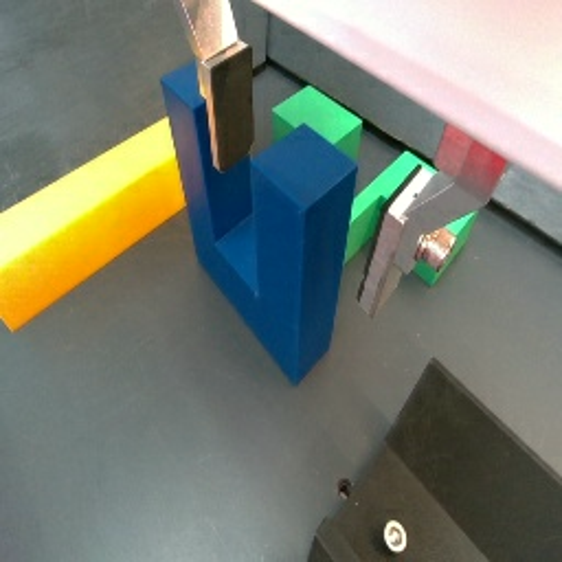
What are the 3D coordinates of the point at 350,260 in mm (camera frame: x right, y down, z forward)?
(53, -12, 242)

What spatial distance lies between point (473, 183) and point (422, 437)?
0.353 feet

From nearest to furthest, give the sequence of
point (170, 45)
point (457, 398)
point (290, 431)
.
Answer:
point (457, 398) < point (290, 431) < point (170, 45)

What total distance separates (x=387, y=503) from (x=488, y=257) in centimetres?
15.7

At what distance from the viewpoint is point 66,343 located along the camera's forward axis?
8.33 inches

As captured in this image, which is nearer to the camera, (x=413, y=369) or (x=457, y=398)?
(x=457, y=398)

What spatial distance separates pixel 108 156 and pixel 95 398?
12.6cm

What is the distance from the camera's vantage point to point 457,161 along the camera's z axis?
0.087 metres

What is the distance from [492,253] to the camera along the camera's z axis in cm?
24.3

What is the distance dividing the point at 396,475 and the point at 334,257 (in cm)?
8.6

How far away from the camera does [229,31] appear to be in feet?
0.512

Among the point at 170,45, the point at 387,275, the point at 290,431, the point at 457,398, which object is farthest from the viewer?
the point at 170,45

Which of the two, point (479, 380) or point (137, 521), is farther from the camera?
point (479, 380)

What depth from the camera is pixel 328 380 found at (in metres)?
0.198

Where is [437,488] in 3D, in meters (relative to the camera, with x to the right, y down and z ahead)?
(0.076, 0.072, 0.159)

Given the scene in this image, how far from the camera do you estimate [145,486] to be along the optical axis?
171 mm

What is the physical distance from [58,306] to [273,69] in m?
0.279

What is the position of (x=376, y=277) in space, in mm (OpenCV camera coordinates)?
(39, -2, 130)

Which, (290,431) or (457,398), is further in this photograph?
(290,431)

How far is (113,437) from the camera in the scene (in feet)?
0.598

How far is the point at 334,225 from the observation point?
0.139 m

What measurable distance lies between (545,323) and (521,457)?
0.350 ft

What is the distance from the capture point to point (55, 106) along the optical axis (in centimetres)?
27.2
